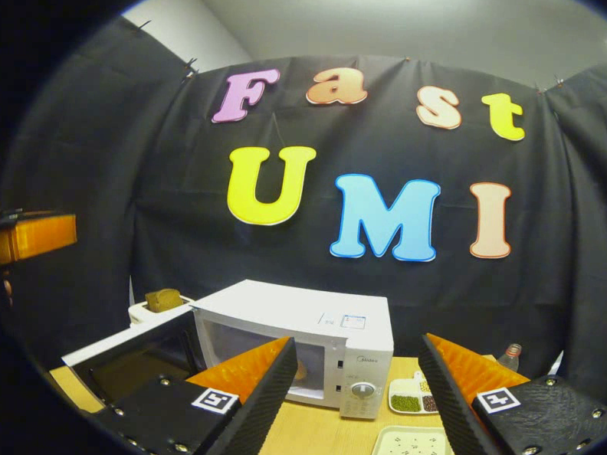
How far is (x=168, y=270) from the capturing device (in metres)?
0.86

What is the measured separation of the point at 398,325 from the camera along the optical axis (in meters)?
0.69

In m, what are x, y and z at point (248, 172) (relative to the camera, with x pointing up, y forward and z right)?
(0.219, 0.842, -0.202)

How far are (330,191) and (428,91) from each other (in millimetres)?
621

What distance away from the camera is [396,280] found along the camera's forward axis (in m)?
0.71

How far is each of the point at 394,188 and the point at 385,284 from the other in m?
0.35

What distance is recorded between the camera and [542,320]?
1.613 ft

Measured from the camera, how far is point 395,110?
75.5 centimetres

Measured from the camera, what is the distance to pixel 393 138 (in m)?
0.75

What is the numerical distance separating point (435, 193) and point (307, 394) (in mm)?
747

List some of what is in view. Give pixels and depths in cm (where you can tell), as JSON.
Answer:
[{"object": "empty pale tray", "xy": [412, 448]}, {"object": "wooden table", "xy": [326, 454]}, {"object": "bottle", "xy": [512, 355], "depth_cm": 28.0}]

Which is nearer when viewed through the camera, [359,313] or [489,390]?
[489,390]

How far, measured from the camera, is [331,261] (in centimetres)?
76.4

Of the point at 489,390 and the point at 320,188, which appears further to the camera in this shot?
the point at 320,188

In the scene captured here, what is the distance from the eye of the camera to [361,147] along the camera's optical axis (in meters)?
0.77

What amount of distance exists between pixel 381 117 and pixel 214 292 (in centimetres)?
94.2

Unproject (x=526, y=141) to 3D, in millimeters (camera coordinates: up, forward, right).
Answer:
(422, 612, 855)

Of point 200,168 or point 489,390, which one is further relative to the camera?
point 200,168
